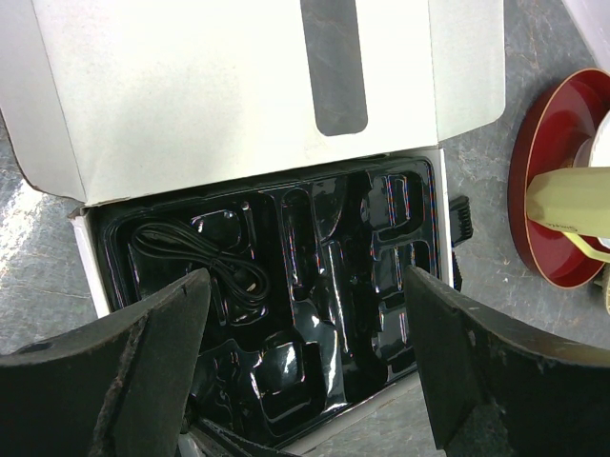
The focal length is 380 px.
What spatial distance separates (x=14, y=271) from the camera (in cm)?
22.5

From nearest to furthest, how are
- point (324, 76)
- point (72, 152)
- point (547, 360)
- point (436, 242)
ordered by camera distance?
1. point (547, 360)
2. point (72, 152)
3. point (324, 76)
4. point (436, 242)

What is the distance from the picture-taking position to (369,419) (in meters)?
0.394

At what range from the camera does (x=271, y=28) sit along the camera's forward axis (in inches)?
8.82

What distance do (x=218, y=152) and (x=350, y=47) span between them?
11.9 centimetres

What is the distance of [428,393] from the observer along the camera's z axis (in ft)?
0.390

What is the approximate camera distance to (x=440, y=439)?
10.9 centimetres

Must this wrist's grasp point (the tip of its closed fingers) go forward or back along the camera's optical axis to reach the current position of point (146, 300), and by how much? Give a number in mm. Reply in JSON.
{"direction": "back", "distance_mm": 40}

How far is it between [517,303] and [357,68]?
41.4 cm

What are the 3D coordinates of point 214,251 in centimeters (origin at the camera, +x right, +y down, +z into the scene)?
(-6.5, 1.5, 25.6)

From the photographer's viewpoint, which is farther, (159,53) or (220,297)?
(220,297)

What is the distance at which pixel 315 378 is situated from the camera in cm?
29.5

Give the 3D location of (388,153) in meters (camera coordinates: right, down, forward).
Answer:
(0.064, -0.063, 0.307)

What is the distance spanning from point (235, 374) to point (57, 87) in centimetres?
19.7

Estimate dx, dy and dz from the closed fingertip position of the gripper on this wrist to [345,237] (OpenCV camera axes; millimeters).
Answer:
(30, -13, 153)

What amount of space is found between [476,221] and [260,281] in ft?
0.968

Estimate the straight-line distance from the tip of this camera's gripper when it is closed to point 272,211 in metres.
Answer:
0.115

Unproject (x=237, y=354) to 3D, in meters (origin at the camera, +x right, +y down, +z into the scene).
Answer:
(-0.049, 0.085, 0.254)

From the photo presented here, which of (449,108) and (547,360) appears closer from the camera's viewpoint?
(547,360)

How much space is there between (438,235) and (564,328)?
0.425 metres

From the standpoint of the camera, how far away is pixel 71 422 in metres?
0.064

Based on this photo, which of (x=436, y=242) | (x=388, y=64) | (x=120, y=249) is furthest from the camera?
(x=436, y=242)

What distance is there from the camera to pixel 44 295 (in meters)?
0.234

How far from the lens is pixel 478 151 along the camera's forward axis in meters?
0.431

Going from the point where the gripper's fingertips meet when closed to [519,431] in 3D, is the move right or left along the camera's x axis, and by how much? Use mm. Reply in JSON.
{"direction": "right", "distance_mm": 41}

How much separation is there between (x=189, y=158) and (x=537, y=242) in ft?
1.603
